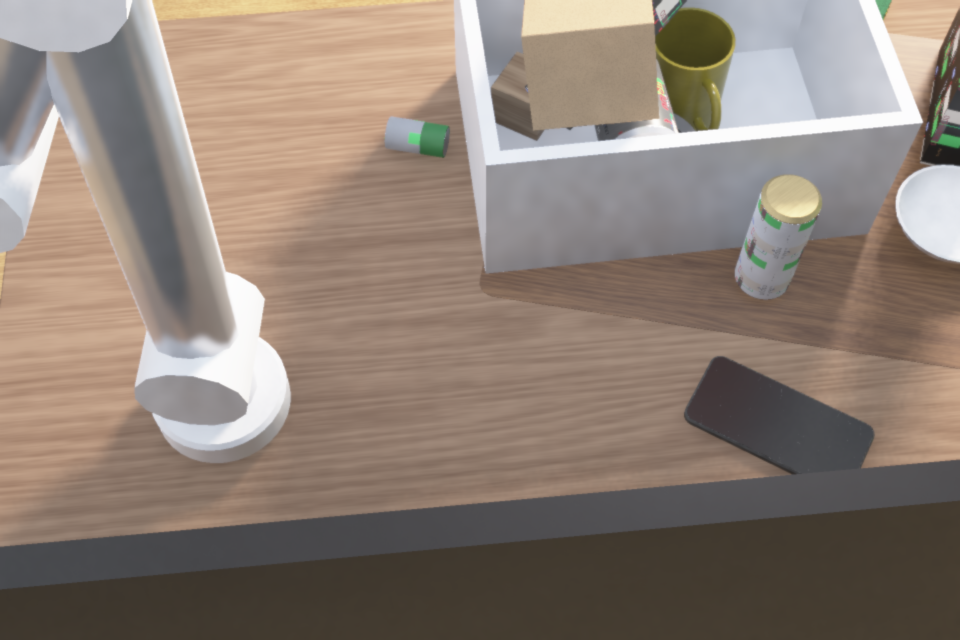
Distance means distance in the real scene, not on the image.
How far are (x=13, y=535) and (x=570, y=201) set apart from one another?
564 mm

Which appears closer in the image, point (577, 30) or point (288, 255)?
point (577, 30)

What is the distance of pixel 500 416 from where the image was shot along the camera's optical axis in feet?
3.555

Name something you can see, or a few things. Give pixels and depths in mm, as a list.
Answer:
- battery [417, 137]: 1208 mm
- can [777, 236]: 1051 mm

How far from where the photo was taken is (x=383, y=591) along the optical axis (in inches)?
22.98

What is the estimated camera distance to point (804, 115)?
4.117 feet

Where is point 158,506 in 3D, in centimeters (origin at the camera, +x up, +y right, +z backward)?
(-16.2, -27.9, -104.1)

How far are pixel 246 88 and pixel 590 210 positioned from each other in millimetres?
424

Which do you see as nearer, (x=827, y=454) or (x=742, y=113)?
(x=827, y=454)

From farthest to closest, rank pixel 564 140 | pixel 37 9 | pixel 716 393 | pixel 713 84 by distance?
pixel 564 140
pixel 713 84
pixel 716 393
pixel 37 9

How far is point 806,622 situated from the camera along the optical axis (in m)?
0.709

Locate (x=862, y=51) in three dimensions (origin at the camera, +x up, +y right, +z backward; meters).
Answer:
(0.250, 0.356, -1.115)

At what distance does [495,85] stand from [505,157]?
0.211m

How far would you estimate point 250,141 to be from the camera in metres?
1.243

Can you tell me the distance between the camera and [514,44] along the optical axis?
1.246 m

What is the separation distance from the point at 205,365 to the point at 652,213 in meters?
0.430

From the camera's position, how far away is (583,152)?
102.0 cm

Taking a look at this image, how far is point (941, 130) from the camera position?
3.868 ft
